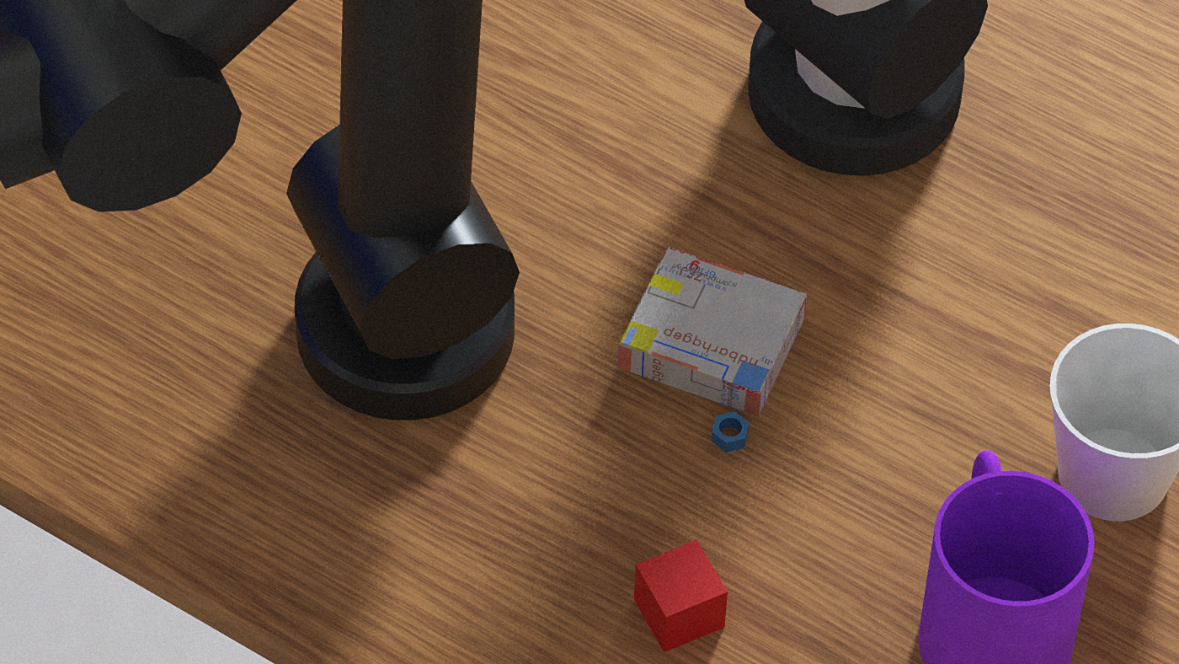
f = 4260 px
Report the depth value at the mug at <1008, 560>. Measure in metres. -> ~2.4 meters
What's the camera depth reading for the nut at <730, 422> in metres? -> ~2.4 meters
Identify whichever of the box at <712, 331> and the surface at <81, 171> lies farther from the camera. -> The box at <712, 331>
Give me the range from the camera to the block at <680, 596>. Measure in metres. -> ~2.3 meters
Estimate how far from the lens the surface at <1096, 416> is. Measure in metres. -> ~2.4 meters
The surface at <922, 86> — depth in metres? -> ~2.5 meters
Estimate how far from the lens the surface at <539, 584> is. Measure in metres. -> ~2.4 meters
